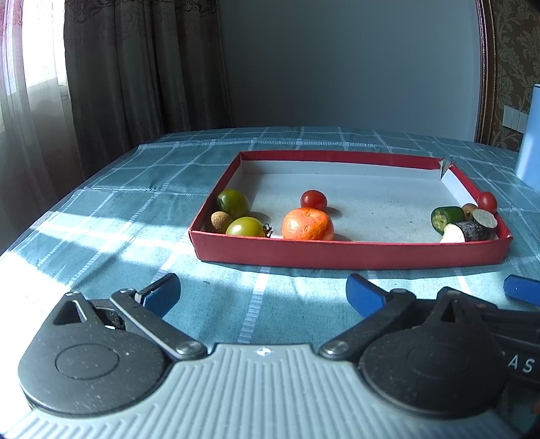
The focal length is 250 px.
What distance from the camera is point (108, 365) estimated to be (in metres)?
0.046

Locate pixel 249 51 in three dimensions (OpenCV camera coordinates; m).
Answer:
(-0.067, -0.799, 1.049)

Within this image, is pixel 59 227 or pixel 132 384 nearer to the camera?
pixel 132 384

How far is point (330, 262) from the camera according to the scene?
18.9 centimetres

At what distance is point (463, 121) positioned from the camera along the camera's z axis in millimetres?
778

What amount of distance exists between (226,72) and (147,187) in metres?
1.058

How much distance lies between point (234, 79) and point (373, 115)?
71.2 cm

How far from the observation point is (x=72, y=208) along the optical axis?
323mm

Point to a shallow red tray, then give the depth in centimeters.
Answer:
[351, 255], 18.2 centimeters

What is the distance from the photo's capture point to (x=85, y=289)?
182 millimetres

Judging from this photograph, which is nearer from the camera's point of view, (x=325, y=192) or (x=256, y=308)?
(x=256, y=308)

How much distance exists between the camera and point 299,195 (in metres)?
0.296

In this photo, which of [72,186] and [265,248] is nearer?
[265,248]

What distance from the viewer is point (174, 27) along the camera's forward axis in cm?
75.1

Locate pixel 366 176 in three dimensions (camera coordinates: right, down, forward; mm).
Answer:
(143, -52, 326)

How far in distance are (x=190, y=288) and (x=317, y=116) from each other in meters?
1.100

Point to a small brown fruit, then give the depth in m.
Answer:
(219, 221), 0.224 m

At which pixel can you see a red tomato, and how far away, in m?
(314,200), 0.249 m

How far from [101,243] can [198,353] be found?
245mm

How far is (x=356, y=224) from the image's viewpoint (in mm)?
244
